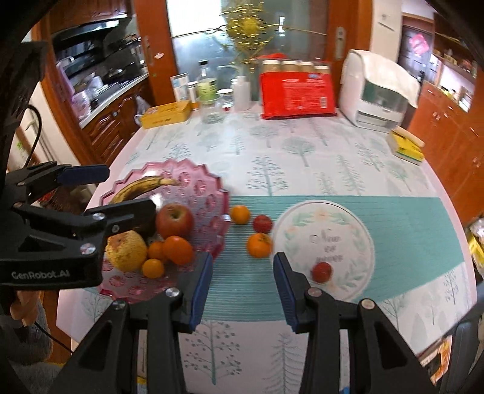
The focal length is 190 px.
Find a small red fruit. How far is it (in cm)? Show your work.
Location: (262, 223)
Edges: (252, 222), (272, 225)
Size in the image = √((272 − 252)² + (225 − 222)²) = 20 px
Actual size ≈ 3.3 cm
Distance from the camera = focal length × actual size / size in the image = 190 × 3.3 / 20 = 31.4 cm
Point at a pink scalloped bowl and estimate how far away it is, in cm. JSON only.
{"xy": [212, 194], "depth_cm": 30.5}
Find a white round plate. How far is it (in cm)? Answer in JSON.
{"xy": [357, 227], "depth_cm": 31.2}
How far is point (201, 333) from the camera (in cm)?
22.2
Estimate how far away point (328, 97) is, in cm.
51.9
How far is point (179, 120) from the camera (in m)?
0.578
